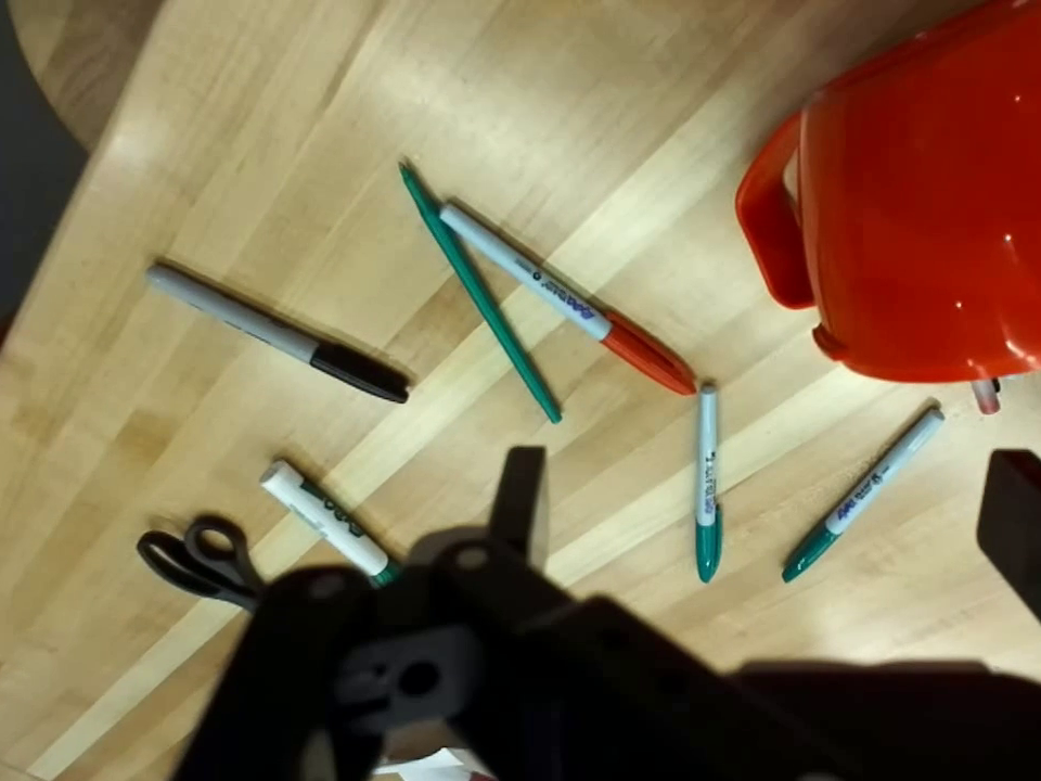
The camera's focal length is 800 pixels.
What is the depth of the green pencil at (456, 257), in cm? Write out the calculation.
Physical size ≈ 14.6 cm
Edge pixels: (400, 165), (557, 422)
Size in the image = √((557 - 400)² + (422 - 165)²) = 301 px
Distance from the camera = focal length · physical size / size in the image = 800 · 14.6 / 301 = 38.8 cm
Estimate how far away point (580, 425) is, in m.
0.417
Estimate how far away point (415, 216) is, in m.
0.352
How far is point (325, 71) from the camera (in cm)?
31.8
